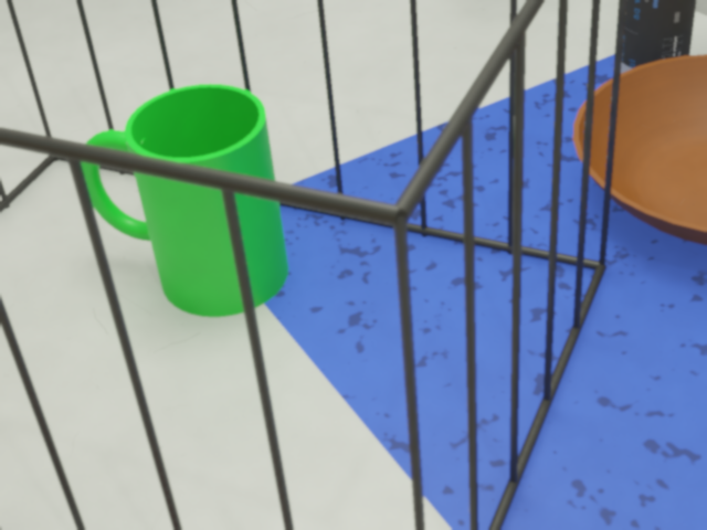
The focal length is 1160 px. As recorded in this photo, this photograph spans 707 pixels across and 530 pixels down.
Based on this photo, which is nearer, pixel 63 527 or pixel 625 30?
pixel 63 527

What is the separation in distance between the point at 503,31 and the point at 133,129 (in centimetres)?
31.9

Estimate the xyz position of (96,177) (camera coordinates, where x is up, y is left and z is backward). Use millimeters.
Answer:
(44, 128, -580)

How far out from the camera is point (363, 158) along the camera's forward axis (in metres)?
0.671

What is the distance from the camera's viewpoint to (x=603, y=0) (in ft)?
2.605

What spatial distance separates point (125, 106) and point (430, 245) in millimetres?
244

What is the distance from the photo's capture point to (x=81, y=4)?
607mm

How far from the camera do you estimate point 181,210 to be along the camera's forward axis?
1.750 feet

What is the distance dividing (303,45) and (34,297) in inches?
10.88

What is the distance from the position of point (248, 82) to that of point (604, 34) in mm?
279

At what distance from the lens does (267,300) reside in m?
0.581

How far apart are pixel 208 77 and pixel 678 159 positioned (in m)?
0.304

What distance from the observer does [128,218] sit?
23.43 inches

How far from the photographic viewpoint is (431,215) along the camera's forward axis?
0.624m

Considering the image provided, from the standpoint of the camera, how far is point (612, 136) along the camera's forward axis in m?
0.525

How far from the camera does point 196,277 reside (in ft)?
1.836

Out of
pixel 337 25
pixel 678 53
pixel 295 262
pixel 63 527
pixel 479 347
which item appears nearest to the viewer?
pixel 63 527

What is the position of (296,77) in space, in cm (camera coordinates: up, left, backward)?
(12.1, 3.7, -74.7)

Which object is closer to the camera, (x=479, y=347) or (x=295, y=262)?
(x=479, y=347)

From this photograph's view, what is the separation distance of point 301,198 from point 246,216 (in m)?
0.264

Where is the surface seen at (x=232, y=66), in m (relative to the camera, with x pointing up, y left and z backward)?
(0.131, 0.080, -0.764)

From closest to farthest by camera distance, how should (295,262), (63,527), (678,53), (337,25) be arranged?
1. (63,527)
2. (295,262)
3. (678,53)
4. (337,25)

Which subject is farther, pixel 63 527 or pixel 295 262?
pixel 295 262
